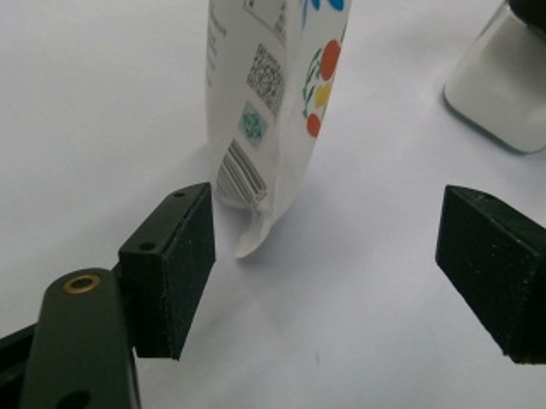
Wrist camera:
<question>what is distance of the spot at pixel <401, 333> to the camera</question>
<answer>Approximately 149 millimetres.</answer>
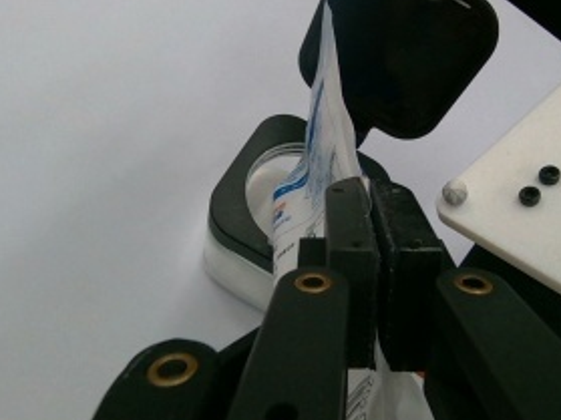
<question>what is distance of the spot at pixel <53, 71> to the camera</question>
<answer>Approximately 293 millimetres.</answer>
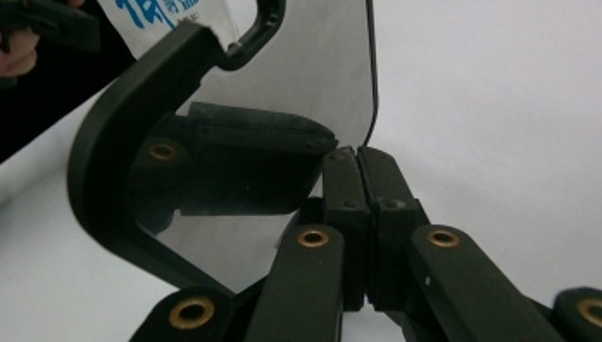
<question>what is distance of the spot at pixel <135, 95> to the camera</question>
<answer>Approximately 66 millimetres.</answer>
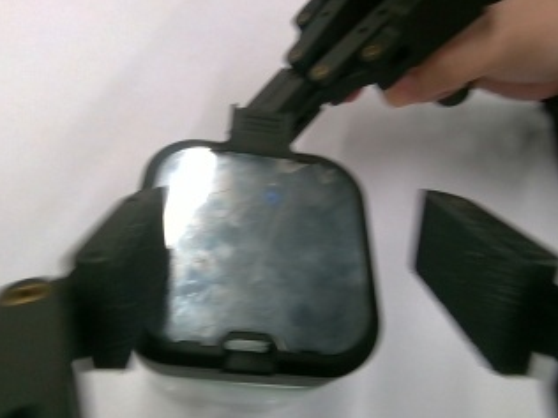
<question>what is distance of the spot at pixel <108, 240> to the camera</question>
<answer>Approximately 73 millimetres.</answer>
